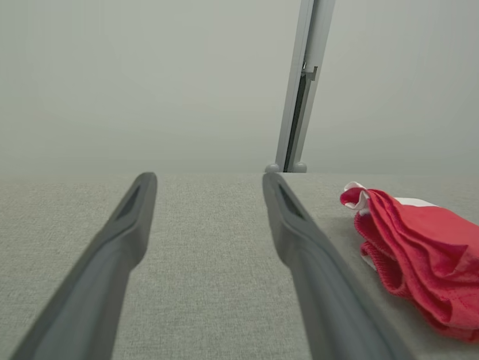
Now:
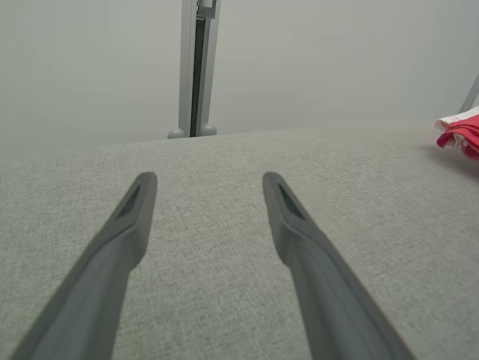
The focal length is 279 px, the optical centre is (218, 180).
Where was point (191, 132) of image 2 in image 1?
[285, 167]
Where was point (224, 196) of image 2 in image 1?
[318, 212]
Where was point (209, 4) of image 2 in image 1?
[310, 70]
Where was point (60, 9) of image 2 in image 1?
[205, 76]
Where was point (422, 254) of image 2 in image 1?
hidden
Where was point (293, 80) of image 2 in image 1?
[380, 130]
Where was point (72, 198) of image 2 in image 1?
[230, 201]
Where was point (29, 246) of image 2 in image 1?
[216, 220]
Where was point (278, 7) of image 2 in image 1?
[369, 71]
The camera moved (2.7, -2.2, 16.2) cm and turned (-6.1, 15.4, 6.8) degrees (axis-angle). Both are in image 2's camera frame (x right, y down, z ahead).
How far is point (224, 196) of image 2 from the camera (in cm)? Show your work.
In image 1: (318, 212)
Lens distortion: small
With the camera's turn undone = (318, 212) rotated by (6.1, -15.4, -6.8) degrees = (240, 174)
Parallax in y = 174 - 196 = -22 px
Pixels from centre = 174 - 180 = -6 px
Depth = (focal length × move down - pixels from centre × move ahead) / parallax = (279 × (-2.2) - (-6) × 16.2) / (-22) = (-613.8 - (-97.2)) / (-22) = -516.6 / (-22) = 23.5 cm
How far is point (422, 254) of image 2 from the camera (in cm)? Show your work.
In image 1: hidden, so can't triangulate
Estimated depth ≈ 18.6 cm
